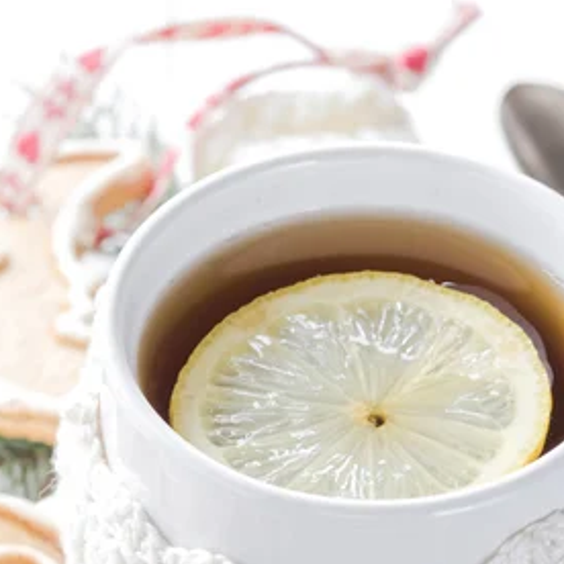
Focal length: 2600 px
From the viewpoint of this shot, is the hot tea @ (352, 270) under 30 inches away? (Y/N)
Y
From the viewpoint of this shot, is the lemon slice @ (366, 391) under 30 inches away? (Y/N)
Y
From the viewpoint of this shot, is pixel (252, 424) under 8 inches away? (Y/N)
N
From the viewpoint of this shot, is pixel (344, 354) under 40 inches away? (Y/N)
Y
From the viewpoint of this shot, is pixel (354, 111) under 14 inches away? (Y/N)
N
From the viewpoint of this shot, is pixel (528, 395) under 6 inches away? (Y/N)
N
